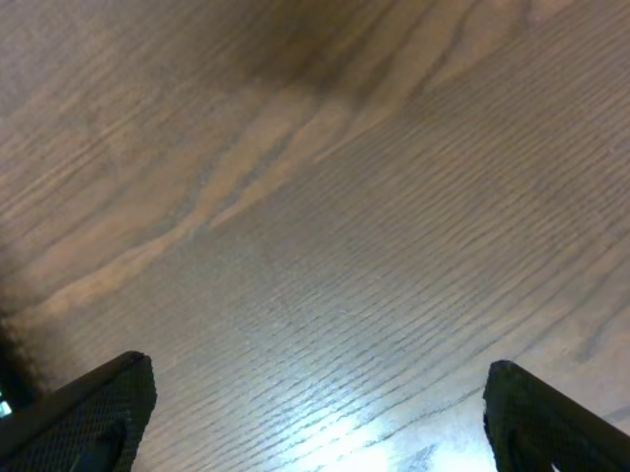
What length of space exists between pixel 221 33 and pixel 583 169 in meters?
0.226

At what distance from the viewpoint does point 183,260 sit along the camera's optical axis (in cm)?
26.5

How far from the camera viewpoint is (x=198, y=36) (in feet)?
0.845

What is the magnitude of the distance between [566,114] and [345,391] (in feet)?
0.674

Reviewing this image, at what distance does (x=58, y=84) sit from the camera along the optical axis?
0.881 ft

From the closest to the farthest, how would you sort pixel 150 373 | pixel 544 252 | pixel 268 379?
pixel 150 373 → pixel 544 252 → pixel 268 379

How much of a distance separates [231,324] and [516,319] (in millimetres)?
170

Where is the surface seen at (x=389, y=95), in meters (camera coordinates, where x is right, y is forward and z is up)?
(0.043, 0.248, 0.082)

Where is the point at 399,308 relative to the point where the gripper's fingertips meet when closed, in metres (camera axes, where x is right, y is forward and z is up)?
(0.050, 0.158, -0.009)

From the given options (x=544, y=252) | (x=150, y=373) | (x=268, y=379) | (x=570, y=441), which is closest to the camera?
(x=570, y=441)

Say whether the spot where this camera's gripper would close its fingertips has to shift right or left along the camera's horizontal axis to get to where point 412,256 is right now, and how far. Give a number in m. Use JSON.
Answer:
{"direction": "right", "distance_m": 0.057}

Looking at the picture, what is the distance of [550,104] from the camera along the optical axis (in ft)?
0.783

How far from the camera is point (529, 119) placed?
0.240 m

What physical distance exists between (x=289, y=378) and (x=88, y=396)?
7.93 inches

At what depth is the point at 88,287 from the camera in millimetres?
273

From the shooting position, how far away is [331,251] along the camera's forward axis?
0.256 m

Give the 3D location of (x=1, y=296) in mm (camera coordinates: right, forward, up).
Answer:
(-207, 280, -40)

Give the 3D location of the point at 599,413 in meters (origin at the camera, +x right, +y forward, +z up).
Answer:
(0.165, 0.244, -0.103)

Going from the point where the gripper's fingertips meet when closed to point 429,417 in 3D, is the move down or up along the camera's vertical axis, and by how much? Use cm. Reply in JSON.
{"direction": "down", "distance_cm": 7.5}

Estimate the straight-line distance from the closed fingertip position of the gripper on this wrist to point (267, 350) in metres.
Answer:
0.174

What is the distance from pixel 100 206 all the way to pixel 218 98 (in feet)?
0.333

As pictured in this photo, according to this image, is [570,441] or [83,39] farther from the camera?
[83,39]

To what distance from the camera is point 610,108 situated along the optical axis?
0.772 ft

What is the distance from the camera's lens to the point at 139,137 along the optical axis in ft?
0.868

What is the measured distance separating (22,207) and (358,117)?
223mm

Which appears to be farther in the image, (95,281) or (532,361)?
(95,281)
